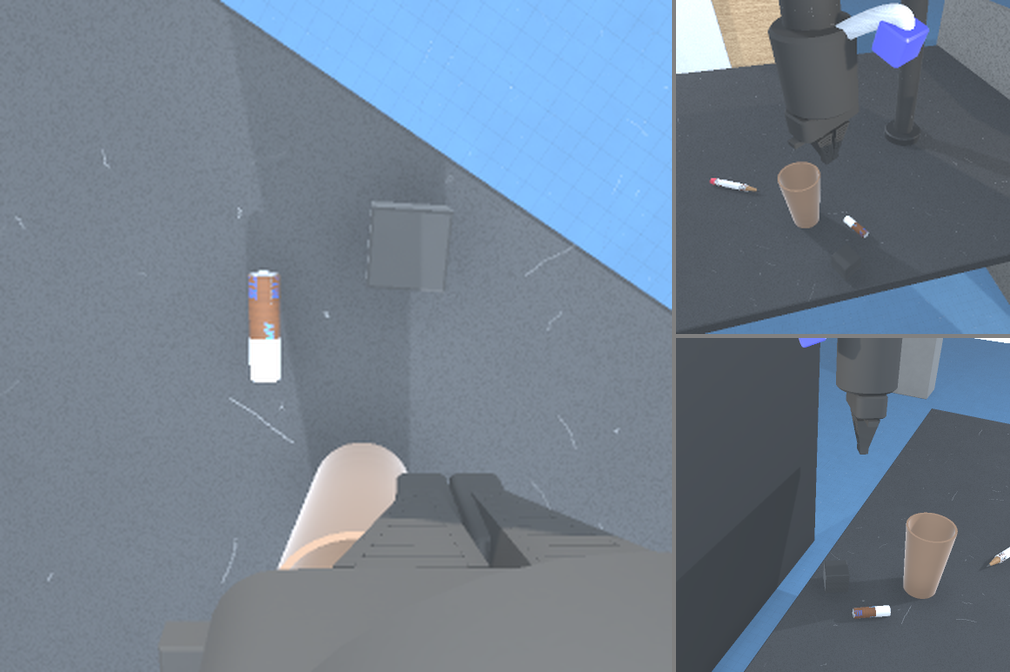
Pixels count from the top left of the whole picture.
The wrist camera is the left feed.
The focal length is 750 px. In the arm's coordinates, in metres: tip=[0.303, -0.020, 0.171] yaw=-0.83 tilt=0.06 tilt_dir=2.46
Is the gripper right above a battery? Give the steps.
Battery: at (264, 327)
Spot straight below the gripper: (401, 289)
Gap right in the picture ≈ -0.062 m
Gap up in the picture ≈ -0.015 m
Picture right, in the arm's axes = (cos(yaw), sin(yaw)) = (cos(-0.83), sin(-0.83)) = (0.675, -0.738)
Picture up, in the arm's axes = (-sin(yaw), cos(yaw)) = (0.738, 0.675)
Move = gap right · picture right + gap up · picture up = -0.062 · (0.675, -0.738) + (-0.015) · (0.738, 0.675) = (-0.053, 0.036) m
Target = tip + move = (0.303, -0.020) + (-0.053, 0.036) = (0.250, 0.016) m
Length of the move = √((-0.053)² + 0.036²) = 0.064 m
Lined up (within 0.02 m)? 0.064 ≥ 0.02, so no
